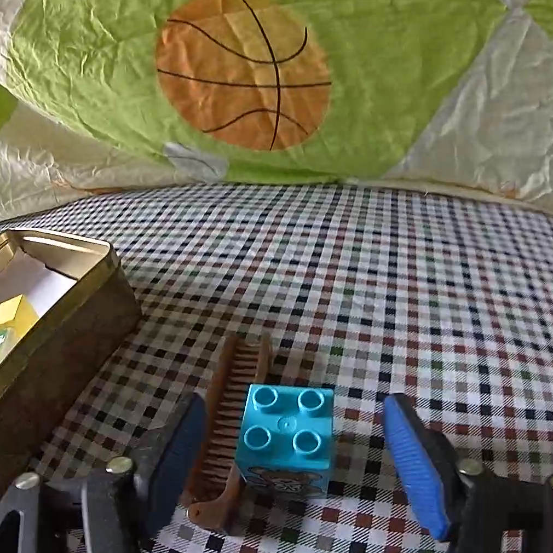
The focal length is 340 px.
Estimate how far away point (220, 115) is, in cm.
26.0
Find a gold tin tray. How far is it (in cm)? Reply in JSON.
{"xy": [28, 394], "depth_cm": 12.7}
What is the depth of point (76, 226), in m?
0.323
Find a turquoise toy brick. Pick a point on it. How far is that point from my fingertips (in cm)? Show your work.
Where the fingertips would meet: pixel (295, 403), depth ≈ 12.9 cm
Turquoise toy brick: pixel (287, 431), depth ≈ 10.6 cm
Ahead = object depth - fingertip depth = 10.6 - 12.9 = -2.3 cm
Right of the fingertips ≈ -0.3 cm
Down from the fingertips ≈ 0.3 cm
Distance = √(ahead² + right² + down²) = √((-2.3)² + (-0.3)² + 0.3²) = 2.3 cm
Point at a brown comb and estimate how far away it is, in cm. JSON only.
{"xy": [213, 488], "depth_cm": 11.6}
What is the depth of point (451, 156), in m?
0.261
